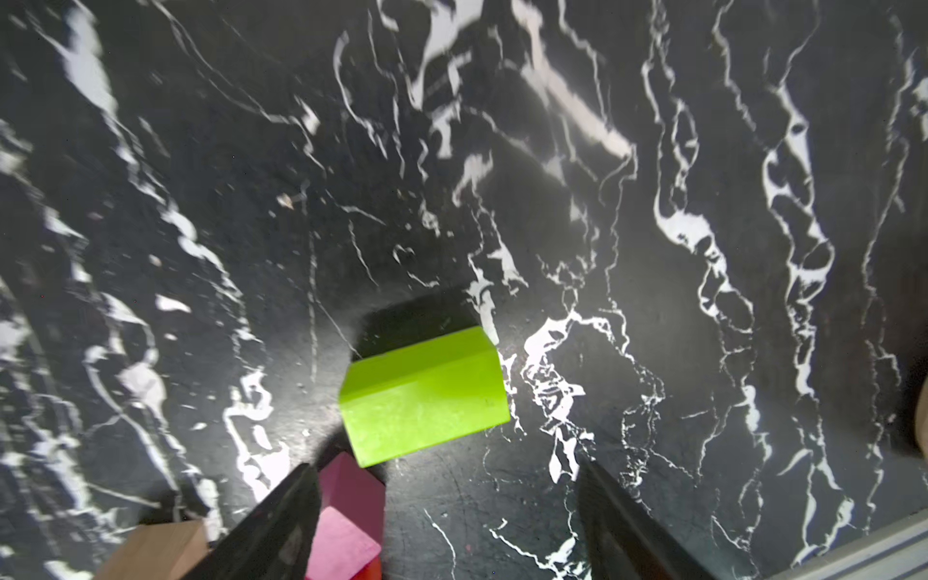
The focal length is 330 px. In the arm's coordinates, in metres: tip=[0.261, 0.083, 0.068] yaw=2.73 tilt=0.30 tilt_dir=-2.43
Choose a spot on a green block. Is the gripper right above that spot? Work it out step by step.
Green block: at (420, 395)
Going straight down, the gripper lands at: (456, 422)
Error right in the picture ≈ -0.013 m
Error up in the picture ≈ 0.011 m
Picture right, in the arm's axes = (cos(yaw), sin(yaw)) = (cos(2.73), sin(2.73)) = (-0.916, 0.400)
Picture up, in the arm's axes = (-sin(yaw), cos(yaw)) = (-0.400, -0.916)
Move = error right × picture right + error up × picture up = -0.013 × (-0.916, 0.400) + 0.011 × (-0.400, -0.916) = (0.008, -0.015) m
New position = tip + move = (0.261, 0.083) + (0.008, -0.015) = (0.269, 0.068) m
Distance to move = √(0.008² + (-0.015)²) = 0.017 m
Lined up (within 0.02 m)? 0.017 < 0.02, so yes
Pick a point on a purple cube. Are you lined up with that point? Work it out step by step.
Purple cube: at (349, 530)
Going straight down, the gripper lands at: (456, 422)
Error right in the picture ≈ -0.042 m
Error up in the picture ≈ -0.041 m
Picture right, in the arm's axes = (cos(yaw), sin(yaw)) = (cos(2.73), sin(2.73)) = (-0.916, 0.400)
Picture up, in the arm's axes = (-sin(yaw), cos(yaw)) = (-0.400, -0.916)
Move = error right × picture right + error up × picture up = -0.042 × (-0.916, 0.400) + (-0.041) × (-0.400, -0.916) = (0.055, 0.021) m
New position = tip + move = (0.261, 0.083) + (0.055, 0.021) = (0.316, 0.104) m
Distance to move = √(0.055² + 0.021²) = 0.059 m
Lined up (within 0.02 m)? 0.059 ≥ 0.02, so no
